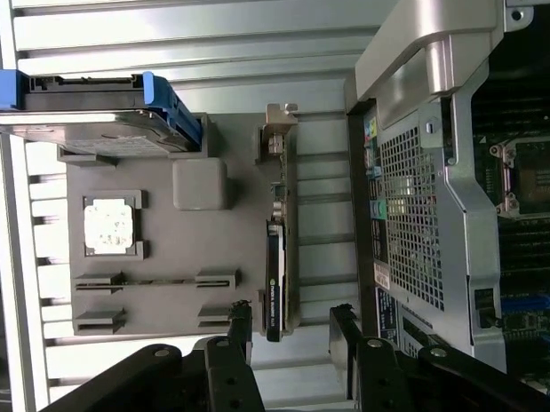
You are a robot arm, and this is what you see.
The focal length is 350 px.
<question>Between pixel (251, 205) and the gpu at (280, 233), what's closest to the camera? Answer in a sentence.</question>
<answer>Of pixel (251, 205) and the gpu at (280, 233), the lower depth value goes to the gpu at (280, 233).</answer>
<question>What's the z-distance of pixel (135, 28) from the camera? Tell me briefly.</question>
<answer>Pixel (135, 28) sits 0.338m from the camera.</answer>
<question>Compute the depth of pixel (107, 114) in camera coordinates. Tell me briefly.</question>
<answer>Pixel (107, 114) sits 0.185m from the camera.</answer>
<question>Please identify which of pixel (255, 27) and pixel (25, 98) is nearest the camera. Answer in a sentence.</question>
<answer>In the comparison between pixel (255, 27) and pixel (25, 98), the closer to the camera is pixel (25, 98).</answer>
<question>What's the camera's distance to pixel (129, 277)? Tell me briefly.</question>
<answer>The distance between the lens and pixel (129, 277) is 0.330m.</answer>
